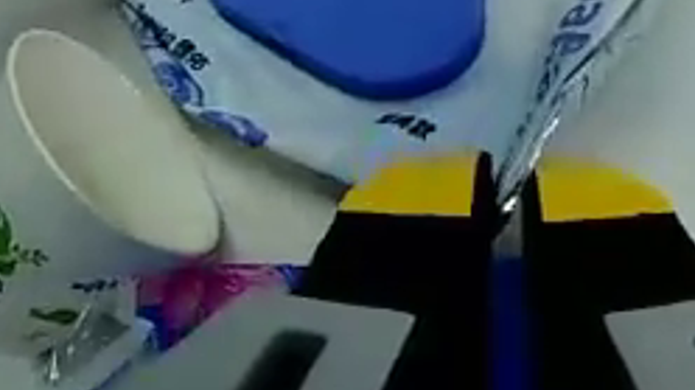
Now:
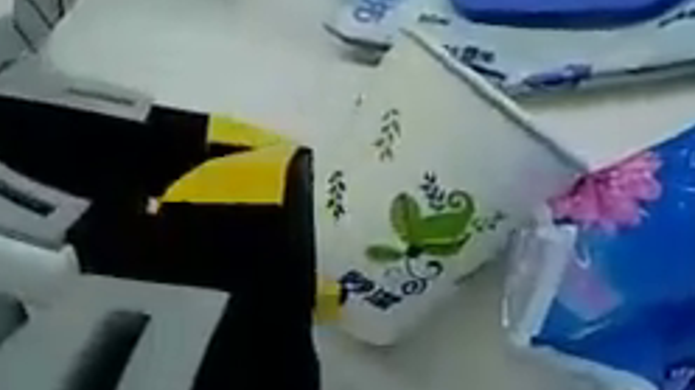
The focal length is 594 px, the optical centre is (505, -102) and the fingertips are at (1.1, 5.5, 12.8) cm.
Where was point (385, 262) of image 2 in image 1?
out of view
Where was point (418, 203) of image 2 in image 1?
out of view
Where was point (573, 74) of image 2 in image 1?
[248, 135]
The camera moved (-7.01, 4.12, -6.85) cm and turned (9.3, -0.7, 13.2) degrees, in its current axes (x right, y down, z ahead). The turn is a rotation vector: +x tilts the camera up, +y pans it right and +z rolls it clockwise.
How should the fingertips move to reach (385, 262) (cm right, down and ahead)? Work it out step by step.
In image 1: out of view, so can't triangulate
Estimated depth ≈ 13.3 cm
Right of the camera ≈ -3.2 cm
Down from the camera ≈ 9.6 cm
From the fingertips = (right, down, depth) - fingertips = (-3.2, 9.6, 13.3) - (1.1, 5.5, 12.8) = (-4.3, 4.1, 0.5) cm
If I closed now, would that point be between the fingertips? no
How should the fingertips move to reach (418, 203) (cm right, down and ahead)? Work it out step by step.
In image 1: out of view, so can't triangulate
Estimated depth ≈ 13.8 cm
Right of the camera ≈ -2.2 cm
Down from the camera ≈ 7.9 cm
From the fingertips = (right, down, depth) - fingertips = (-2.2, 7.9, 13.8) - (1.1, 5.5, 12.8) = (-3.3, 2.4, 1.0) cm
If I closed now, would that point be between the fingertips? no
